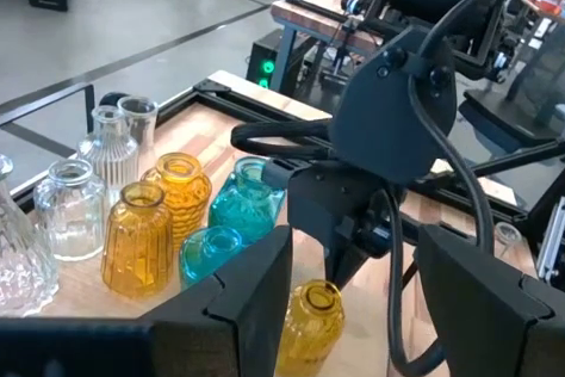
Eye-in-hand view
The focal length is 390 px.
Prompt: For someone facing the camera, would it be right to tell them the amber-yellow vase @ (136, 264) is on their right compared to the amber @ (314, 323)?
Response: Yes

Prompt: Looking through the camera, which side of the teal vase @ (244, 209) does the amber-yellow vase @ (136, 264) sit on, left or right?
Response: Left

